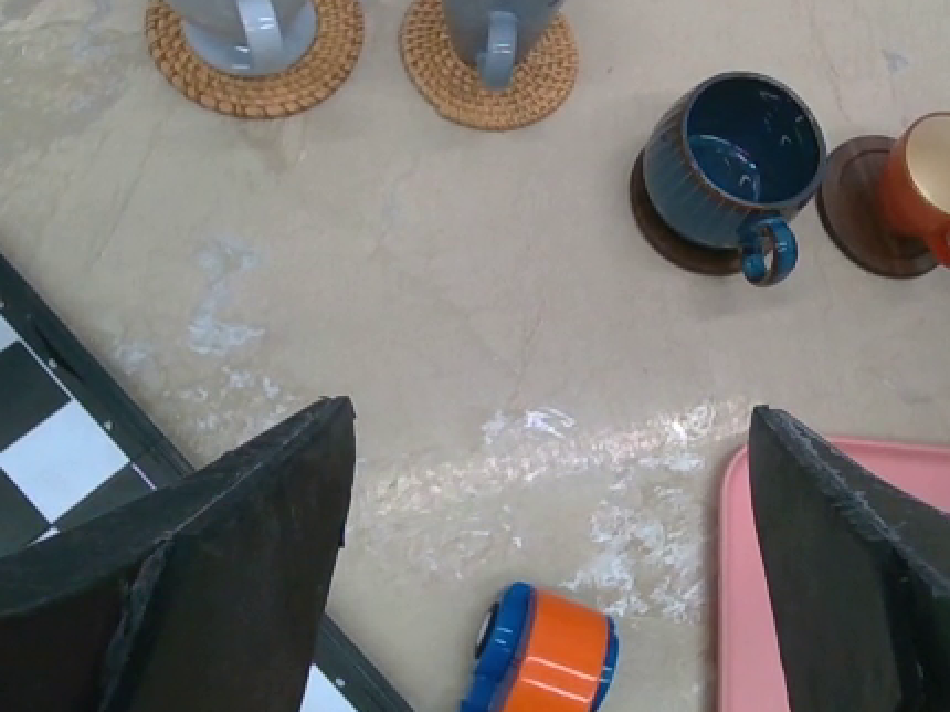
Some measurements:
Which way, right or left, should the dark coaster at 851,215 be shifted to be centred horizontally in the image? left
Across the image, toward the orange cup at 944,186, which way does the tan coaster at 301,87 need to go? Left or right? right
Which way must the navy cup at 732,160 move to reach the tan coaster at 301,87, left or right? left
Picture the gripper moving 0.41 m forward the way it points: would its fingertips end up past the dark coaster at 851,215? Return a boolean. true
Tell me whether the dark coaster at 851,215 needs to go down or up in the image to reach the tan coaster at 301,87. up
